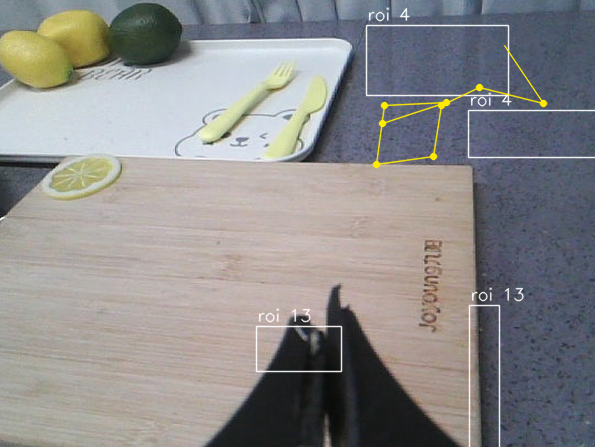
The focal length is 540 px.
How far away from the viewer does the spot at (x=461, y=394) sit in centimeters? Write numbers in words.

twenty-five centimetres

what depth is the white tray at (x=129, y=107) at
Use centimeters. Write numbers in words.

fifty-six centimetres

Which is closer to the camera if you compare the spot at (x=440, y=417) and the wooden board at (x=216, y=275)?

the spot at (x=440, y=417)

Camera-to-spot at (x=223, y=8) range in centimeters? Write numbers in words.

seventy-four centimetres

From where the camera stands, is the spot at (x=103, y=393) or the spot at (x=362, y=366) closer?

the spot at (x=362, y=366)

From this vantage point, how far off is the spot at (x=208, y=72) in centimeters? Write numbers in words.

sixty-one centimetres

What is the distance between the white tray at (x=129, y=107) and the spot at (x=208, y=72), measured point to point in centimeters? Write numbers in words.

ten centimetres

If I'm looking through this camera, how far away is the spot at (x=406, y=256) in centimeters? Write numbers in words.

thirty-two centimetres

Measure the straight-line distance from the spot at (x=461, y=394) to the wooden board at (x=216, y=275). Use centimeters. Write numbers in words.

fifteen centimetres

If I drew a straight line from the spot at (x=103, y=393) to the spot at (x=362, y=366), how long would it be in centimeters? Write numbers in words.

twenty-two centimetres

